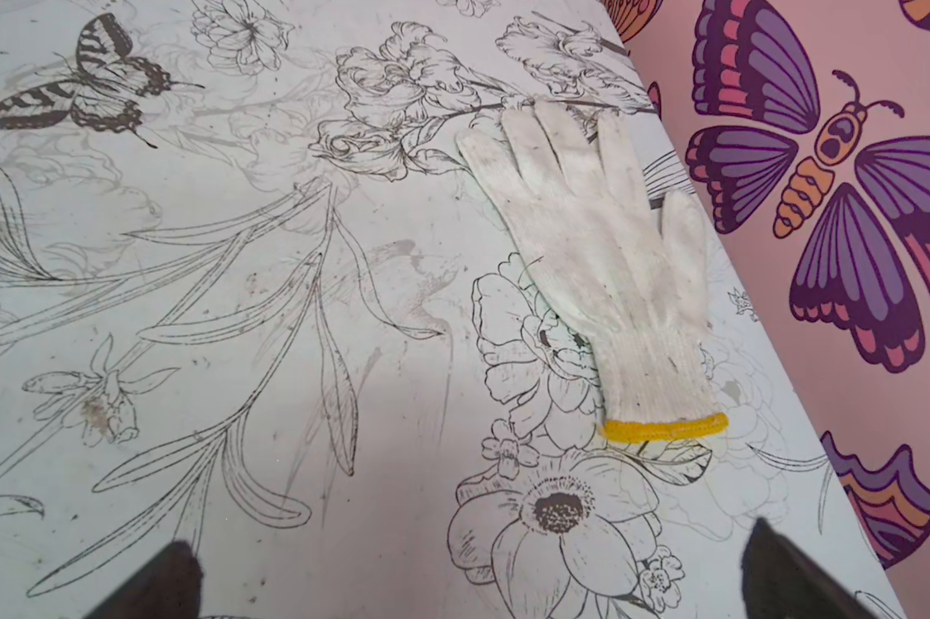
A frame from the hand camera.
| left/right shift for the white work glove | right: 0.08 metres |
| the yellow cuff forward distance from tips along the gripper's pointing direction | 0.14 metres |
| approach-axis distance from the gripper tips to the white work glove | 0.21 metres |
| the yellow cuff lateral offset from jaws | right: 0.07 metres |
